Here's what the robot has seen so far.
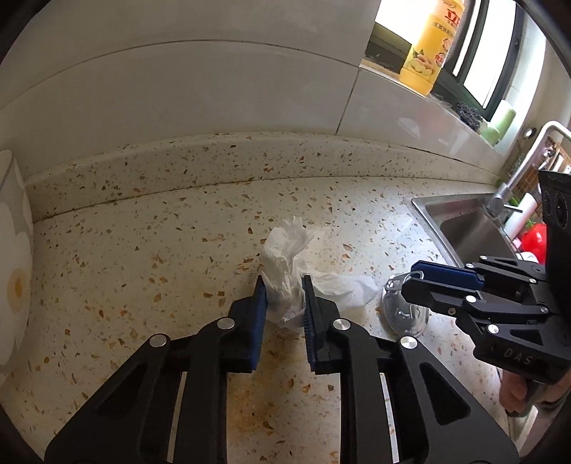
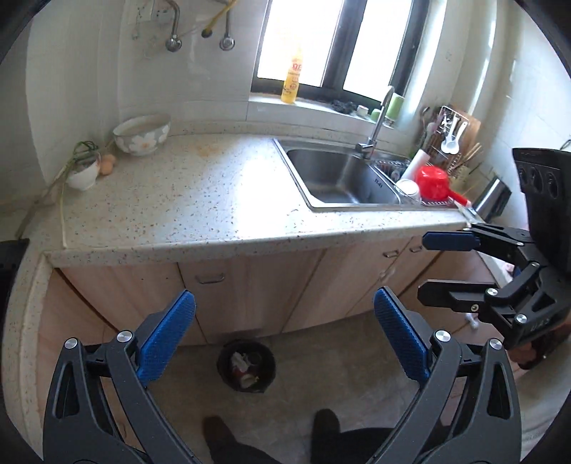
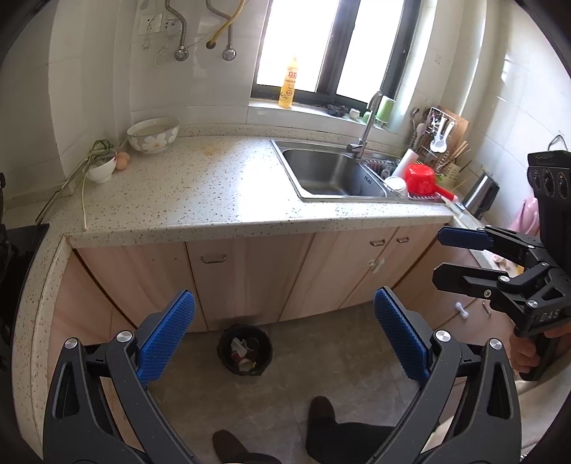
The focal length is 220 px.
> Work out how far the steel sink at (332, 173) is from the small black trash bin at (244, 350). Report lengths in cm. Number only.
89.1
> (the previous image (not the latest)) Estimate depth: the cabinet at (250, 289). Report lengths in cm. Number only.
56.2
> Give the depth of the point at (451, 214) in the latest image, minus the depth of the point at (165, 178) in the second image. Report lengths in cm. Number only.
25.3
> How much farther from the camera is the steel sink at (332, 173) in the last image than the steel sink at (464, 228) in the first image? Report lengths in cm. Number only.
66.3
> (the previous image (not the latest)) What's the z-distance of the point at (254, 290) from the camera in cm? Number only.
57.2
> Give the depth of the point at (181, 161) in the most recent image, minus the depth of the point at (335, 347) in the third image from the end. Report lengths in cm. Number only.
55.8
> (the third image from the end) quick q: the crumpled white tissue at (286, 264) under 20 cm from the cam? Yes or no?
Yes.
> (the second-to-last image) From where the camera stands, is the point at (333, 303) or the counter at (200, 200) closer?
counter at (200, 200)
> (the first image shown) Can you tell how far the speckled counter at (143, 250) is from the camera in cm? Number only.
13.6
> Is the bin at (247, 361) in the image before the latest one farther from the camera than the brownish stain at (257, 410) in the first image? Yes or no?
Yes.
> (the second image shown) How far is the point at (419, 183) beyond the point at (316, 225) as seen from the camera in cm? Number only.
29.8
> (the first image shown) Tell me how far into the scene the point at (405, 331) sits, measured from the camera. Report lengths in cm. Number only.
13.3
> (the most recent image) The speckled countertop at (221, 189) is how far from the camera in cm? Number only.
55.4
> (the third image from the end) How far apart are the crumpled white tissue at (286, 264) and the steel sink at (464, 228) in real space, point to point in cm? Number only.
41.1
